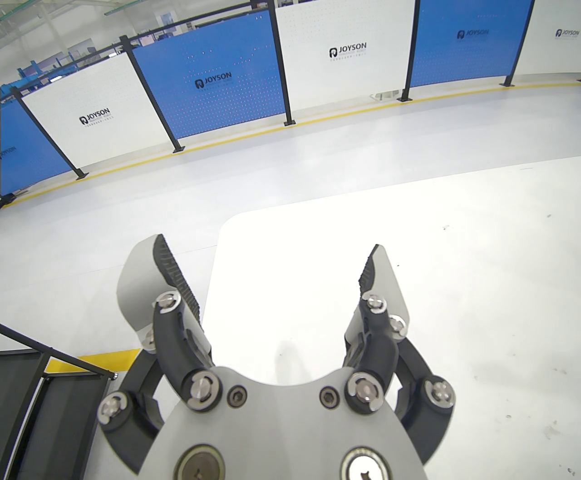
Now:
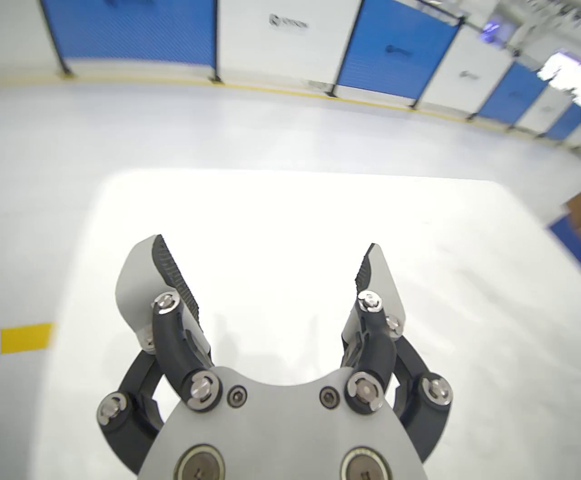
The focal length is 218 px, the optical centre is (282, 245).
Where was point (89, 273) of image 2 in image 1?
[219, 296]
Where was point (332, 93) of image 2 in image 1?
[406, 98]
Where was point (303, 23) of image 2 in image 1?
[362, 44]
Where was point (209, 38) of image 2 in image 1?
[279, 90]
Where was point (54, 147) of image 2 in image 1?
[178, 206]
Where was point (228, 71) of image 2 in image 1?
[299, 112]
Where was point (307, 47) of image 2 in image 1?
[369, 64]
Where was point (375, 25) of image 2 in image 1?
[438, 17]
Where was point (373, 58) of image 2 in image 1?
[445, 49]
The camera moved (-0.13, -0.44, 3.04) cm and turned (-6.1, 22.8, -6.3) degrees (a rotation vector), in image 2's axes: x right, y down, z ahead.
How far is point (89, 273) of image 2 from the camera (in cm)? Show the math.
Same point in image 1: (219, 296)
Lens distortion: too large to triangulate
Depth ~ 23.4 cm
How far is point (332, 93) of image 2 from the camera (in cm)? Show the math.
Same point in image 1: (406, 98)
Lens distortion: too large to triangulate
Depth ~ 265.0 cm
